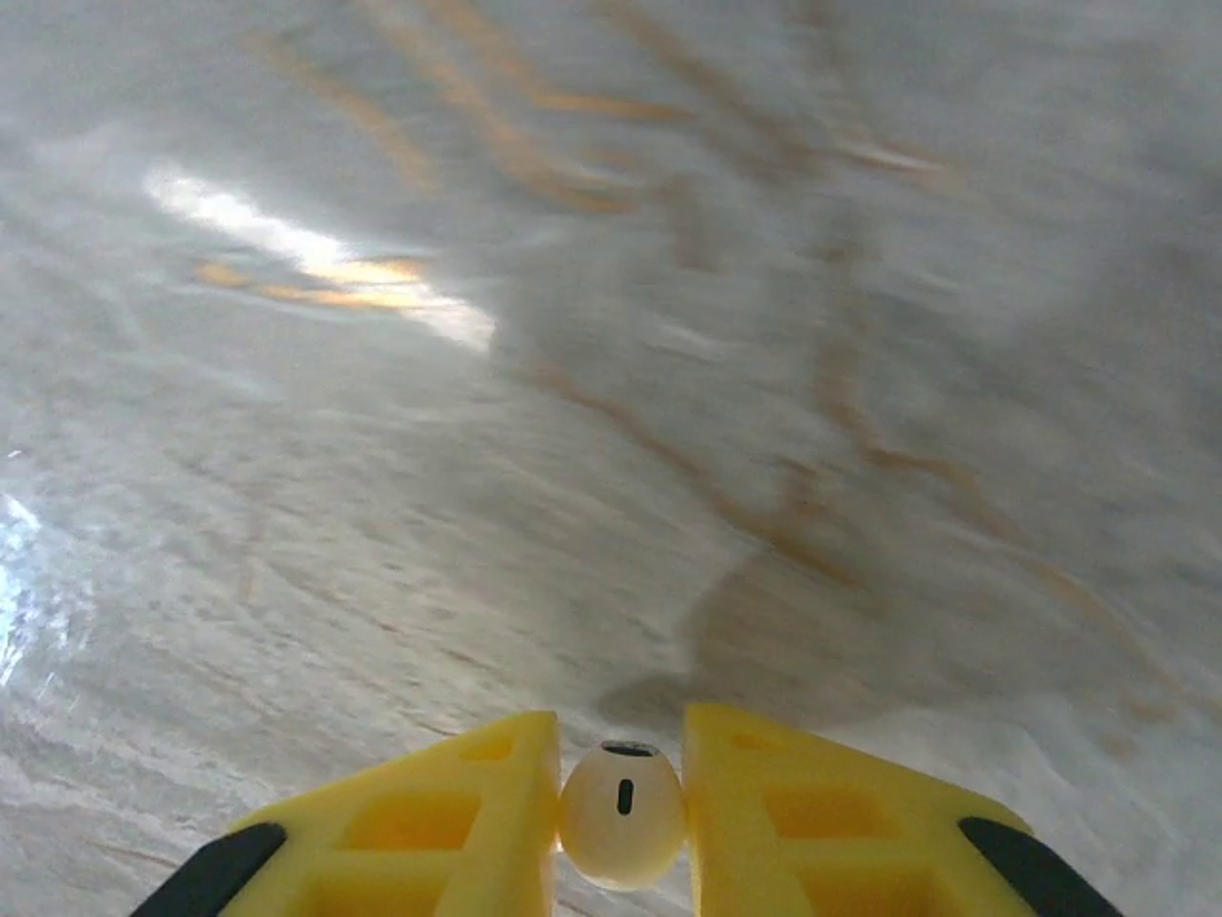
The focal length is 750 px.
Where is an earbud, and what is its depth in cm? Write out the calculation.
Pixel: (621, 797)
Edge pixels: (560, 815), (684, 815)
Size in the image = 684 - 560 = 124 px
Actual size ≈ 1.5 cm
Depth = focal length * actual size / size in the image = 750 * 1.5 / 124 = 9.1 cm
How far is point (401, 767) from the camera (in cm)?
7.5
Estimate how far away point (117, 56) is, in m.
0.063
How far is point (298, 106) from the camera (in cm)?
6.3
